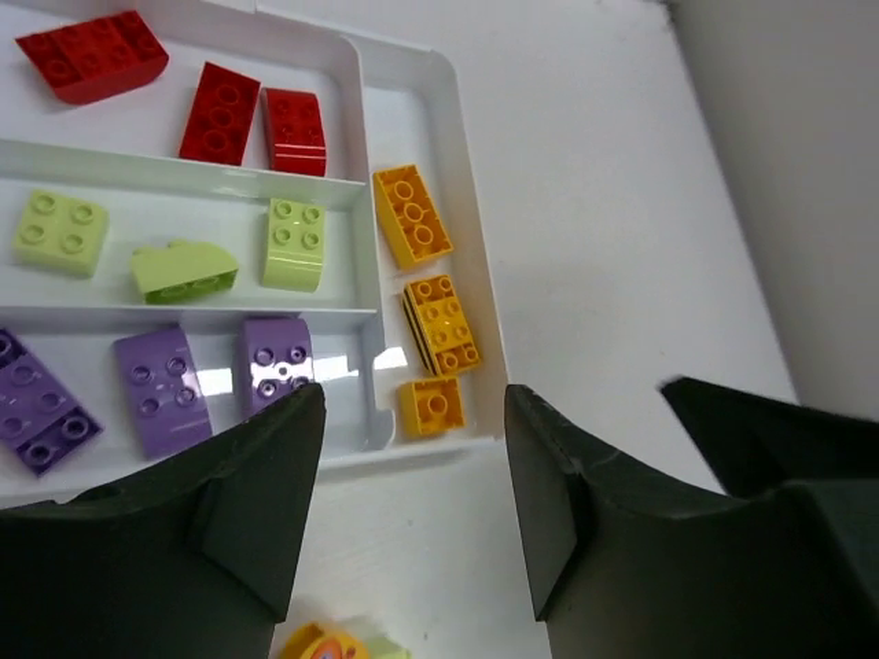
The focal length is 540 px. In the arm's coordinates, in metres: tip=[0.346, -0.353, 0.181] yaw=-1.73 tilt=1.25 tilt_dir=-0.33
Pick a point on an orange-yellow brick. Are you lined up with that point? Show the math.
Orange-yellow brick: at (414, 229)
Going straight down, the gripper lands at: (290, 456)
Gap right in the picture ≈ 0.061 m
Gap up in the picture ≈ 0.143 m
Picture right, in the arm's axes = (cos(yaw), sin(yaw)) = (cos(-1.73), sin(-1.73)) = (-0.159, -0.987)
Picture up, in the arm's axes = (-sin(yaw), cos(yaw)) = (0.987, -0.159)
Move = gap right × picture right + gap up × picture up = 0.061 × (-0.159, -0.987) + 0.143 × (0.987, -0.159) = (0.131, -0.083) m
Target = tip + move = (0.346, -0.353) + (0.131, -0.083) = (0.477, -0.436) m
Length of the move = √(0.131² + (-0.083)²) = 0.155 m
Lined up (within 0.02 m)? 0.155 ≥ 0.02, so no
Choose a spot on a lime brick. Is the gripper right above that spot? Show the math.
Lime brick: at (62, 229)
Going straight down, the gripper lands at: (290, 456)
Gap right in the picture ≈ -0.121 m
Gap up in the picture ≈ 0.097 m
Picture right, in the arm's axes = (cos(yaw), sin(yaw)) = (cos(-1.73), sin(-1.73)) = (-0.159, -0.987)
Picture up, in the arm's axes = (-sin(yaw), cos(yaw)) = (0.987, -0.159)
Move = gap right × picture right + gap up × picture up = -0.121 × (-0.159, -0.987) + 0.097 × (0.987, -0.159) = (0.115, 0.104) m
Target = tip + move = (0.346, -0.353) + (0.115, 0.104) = (0.461, -0.249) m
Length of the move = √(0.115² + 0.104²) = 0.155 m
Lined up (within 0.02 m)? 0.155 ≥ 0.02, so no
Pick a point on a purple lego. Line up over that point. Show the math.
Purple lego: at (44, 422)
Going straight down, the gripper lands at: (290, 456)
Gap right in the picture ≈ -0.110 m
Gap up in the picture ≈ 0.007 m
Picture right, in the arm's axes = (cos(yaw), sin(yaw)) = (cos(-1.73), sin(-1.73)) = (-0.159, -0.987)
Picture up, in the arm's axes = (-sin(yaw), cos(yaw)) = (0.987, -0.159)
Move = gap right × picture right + gap up × picture up = -0.110 × (-0.159, -0.987) + 0.007 × (0.987, -0.159) = (0.024, 0.107) m
Target = tip + move = (0.346, -0.353) + (0.024, 0.107) = (0.370, -0.246) m
Length of the move = √(0.024² + 0.107²) = 0.110 m
Lined up before moving (within 0.02 m)? 0.110 ≥ 0.02, so no
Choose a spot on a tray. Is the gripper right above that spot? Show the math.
Tray: at (386, 92)
Going straight down, the gripper lands at: (290, 456)
Gap right in the picture ≈ 0.045 m
Gap up in the picture ≈ 0.258 m
Picture right, in the arm's axes = (cos(yaw), sin(yaw)) = (cos(-1.73), sin(-1.73)) = (-0.159, -0.987)
Picture up, in the arm's axes = (-sin(yaw), cos(yaw)) = (0.987, -0.159)
Move = gap right × picture right + gap up × picture up = 0.045 × (-0.159, -0.987) + 0.258 × (0.987, -0.159) = (0.247, -0.085) m
Target = tip + move = (0.346, -0.353) + (0.247, -0.085) = (0.593, -0.438) m
Length of the move = √(0.247² + (-0.085)²) = 0.261 m
Lined up (within 0.02 m)? 0.261 ≥ 0.02, so no
